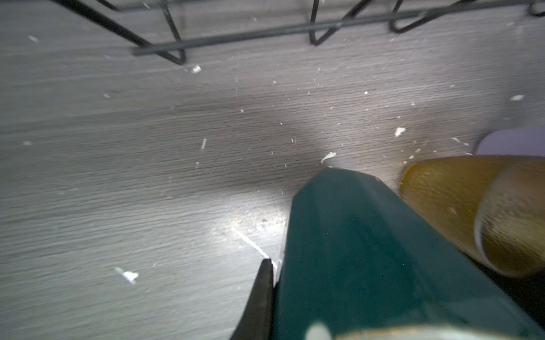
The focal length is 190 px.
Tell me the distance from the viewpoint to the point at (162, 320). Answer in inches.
7.0 inches
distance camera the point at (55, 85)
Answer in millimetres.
144 millimetres
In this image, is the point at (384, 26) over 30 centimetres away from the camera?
no
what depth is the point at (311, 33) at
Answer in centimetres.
16.1 centimetres
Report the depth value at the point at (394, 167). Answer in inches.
7.5 inches
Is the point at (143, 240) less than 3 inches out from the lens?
no
